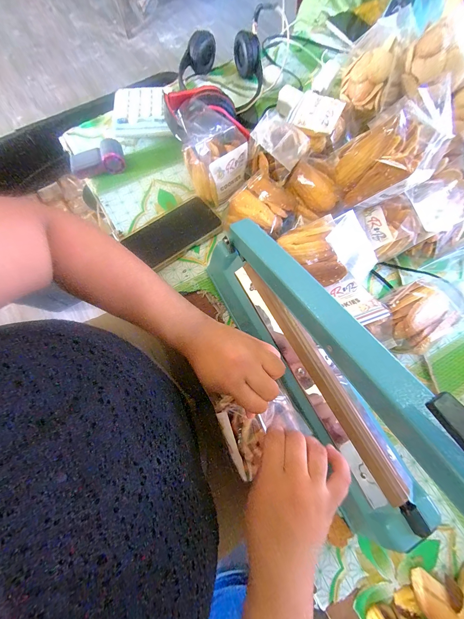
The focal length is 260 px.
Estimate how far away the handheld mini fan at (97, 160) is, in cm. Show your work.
Edges: (69, 163), (123, 153)
True span ≈ 9.9 cm
Apparent span = √((123 - 69)² + (163 - 153)²) = 55 px
Distance = focal length · true span / apparent span = 260 · 9.9 / 55 = 46.8 cm
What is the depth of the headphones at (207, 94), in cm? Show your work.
Edges: (246, 31), (247, 139)
True span ≈ 21.0 cm
Apparent span = √((247 - 246)² + (139 - 31)²) = 108 px
Distance = focal length · true span / apparent span = 260 · 21.0 / 108 = 50.6 cm
